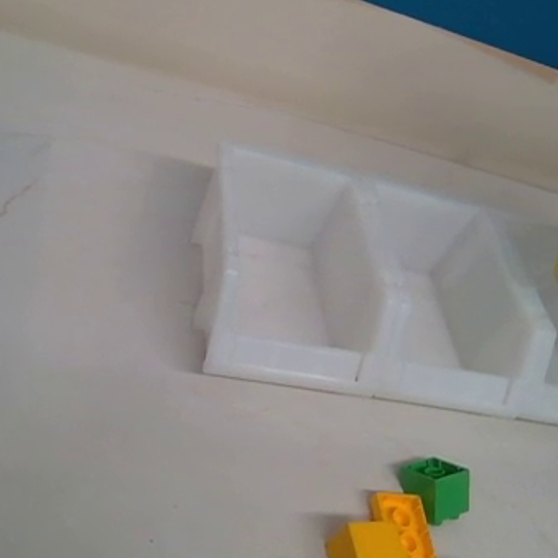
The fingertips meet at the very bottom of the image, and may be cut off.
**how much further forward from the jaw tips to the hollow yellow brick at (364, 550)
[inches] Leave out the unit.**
7.6

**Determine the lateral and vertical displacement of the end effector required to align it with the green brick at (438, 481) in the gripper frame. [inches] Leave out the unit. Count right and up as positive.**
+4.8, -7.8

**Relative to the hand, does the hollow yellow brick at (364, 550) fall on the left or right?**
right

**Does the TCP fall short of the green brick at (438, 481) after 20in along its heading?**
no

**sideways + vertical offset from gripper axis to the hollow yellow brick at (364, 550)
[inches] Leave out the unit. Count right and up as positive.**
+2.6, -7.8

